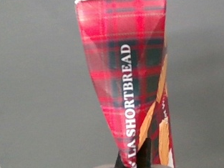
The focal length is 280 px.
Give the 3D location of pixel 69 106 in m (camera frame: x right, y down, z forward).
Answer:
(-0.086, 0.047, 0.609)

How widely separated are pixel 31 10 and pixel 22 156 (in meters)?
0.322

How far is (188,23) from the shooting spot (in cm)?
52.0

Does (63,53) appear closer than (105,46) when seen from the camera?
No

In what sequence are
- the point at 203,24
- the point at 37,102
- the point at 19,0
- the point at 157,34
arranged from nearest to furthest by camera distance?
the point at 157,34, the point at 203,24, the point at 19,0, the point at 37,102

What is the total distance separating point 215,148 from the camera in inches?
23.10

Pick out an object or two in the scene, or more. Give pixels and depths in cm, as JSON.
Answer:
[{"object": "red cookie box", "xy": [126, 66], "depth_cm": 12.2}]

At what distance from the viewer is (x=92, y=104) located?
599 mm

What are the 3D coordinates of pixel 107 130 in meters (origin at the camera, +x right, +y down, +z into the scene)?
(-0.007, 0.098, 0.612)

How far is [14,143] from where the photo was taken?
654mm

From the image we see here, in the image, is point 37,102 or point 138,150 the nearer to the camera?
point 138,150

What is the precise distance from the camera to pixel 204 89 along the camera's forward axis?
55.3cm

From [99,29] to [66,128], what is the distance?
1.723 feet

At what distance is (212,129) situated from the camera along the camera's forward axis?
0.576 metres

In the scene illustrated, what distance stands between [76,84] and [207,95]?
27.2 cm

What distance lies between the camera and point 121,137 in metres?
0.130

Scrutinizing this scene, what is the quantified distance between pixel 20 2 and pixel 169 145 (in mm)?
484

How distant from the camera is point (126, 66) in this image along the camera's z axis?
0.122 meters
